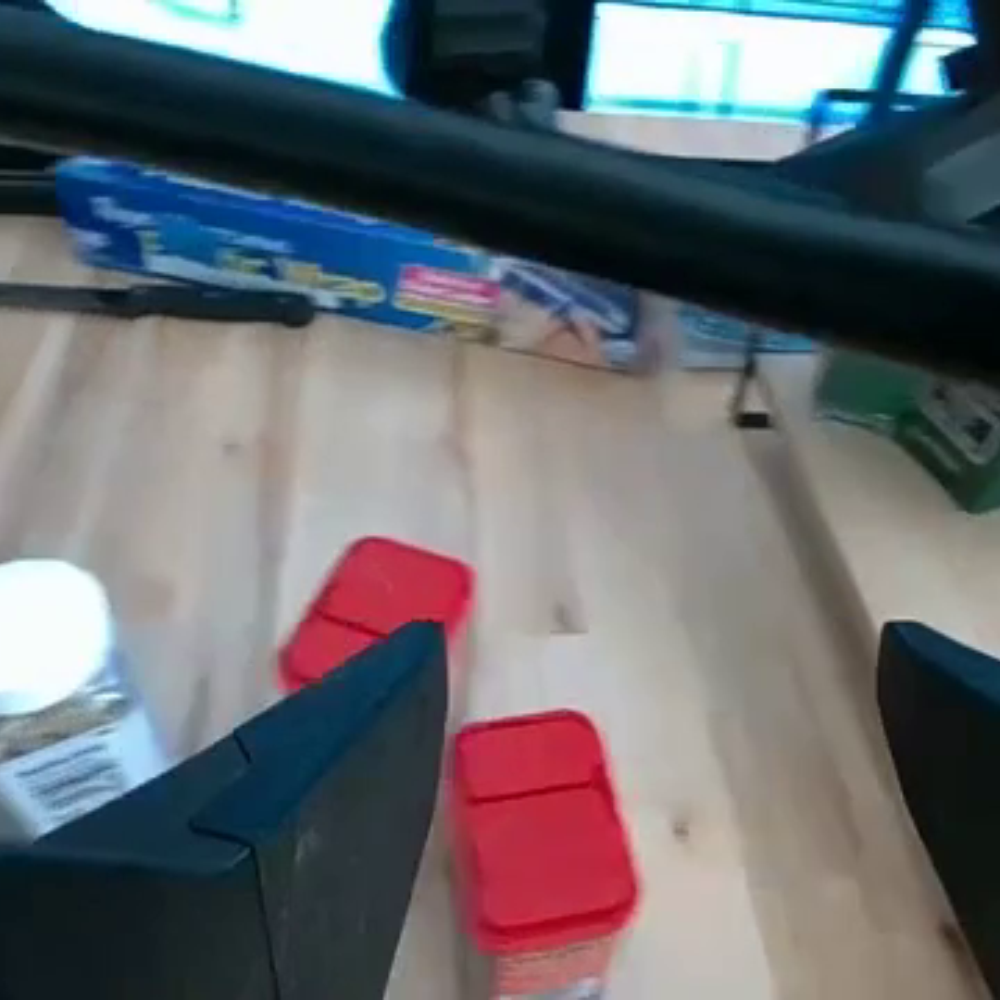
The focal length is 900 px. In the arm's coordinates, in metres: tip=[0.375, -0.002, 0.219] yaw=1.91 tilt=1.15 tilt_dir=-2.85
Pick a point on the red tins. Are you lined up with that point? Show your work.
Red tins: pixel (543, 818)
Going straight down, the gripper lands: below the picture
Offset right in the picture: about -0.005 m
Offset up in the picture: about 0.051 m
Picture right, in the arm's axes = (cos(yaw), sin(yaw)) = (cos(1.91), sin(1.91)) = (-0.333, 0.943)
Picture up, in the arm's axes = (-sin(yaw), cos(yaw)) = (-0.943, -0.333)
Move = offset right * picture right + offset up * picture up = -0.005 * (-0.333, 0.943) + 0.051 * (-0.943, -0.333) = (-0.046, -0.022) m
Target = tip + move = (0.375, -0.002) + (-0.046, -0.022) = (0.329, -0.024) m
Distance to move = sqrt((-0.046)^2 + (-0.022)^2) = 0.051 m
Lined up (within 0.02 m)? 0.051 >= 0.02, so no
